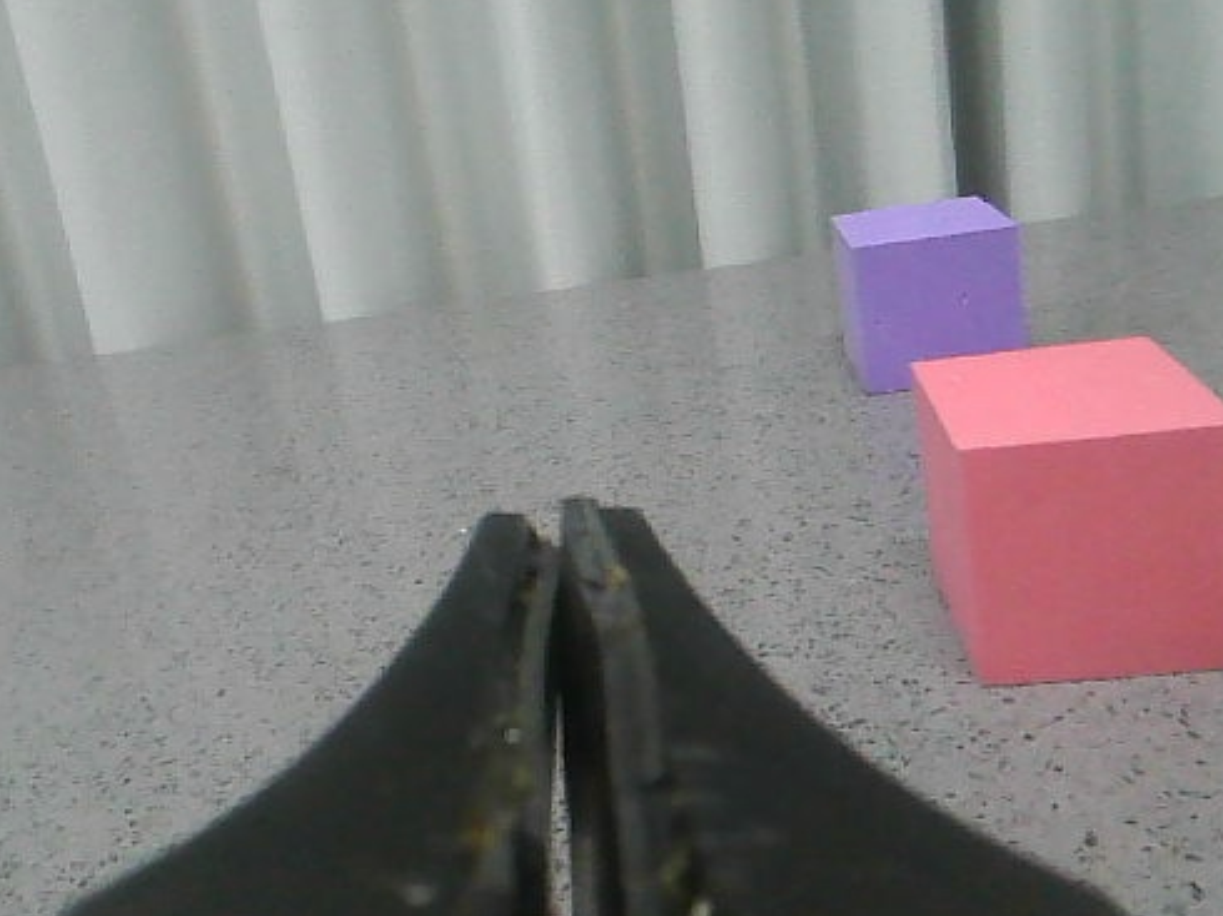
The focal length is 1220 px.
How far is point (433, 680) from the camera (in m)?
0.086
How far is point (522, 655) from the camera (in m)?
0.091
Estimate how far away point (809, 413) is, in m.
0.473
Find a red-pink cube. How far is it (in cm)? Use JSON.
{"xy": [1081, 462], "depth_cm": 27.1}
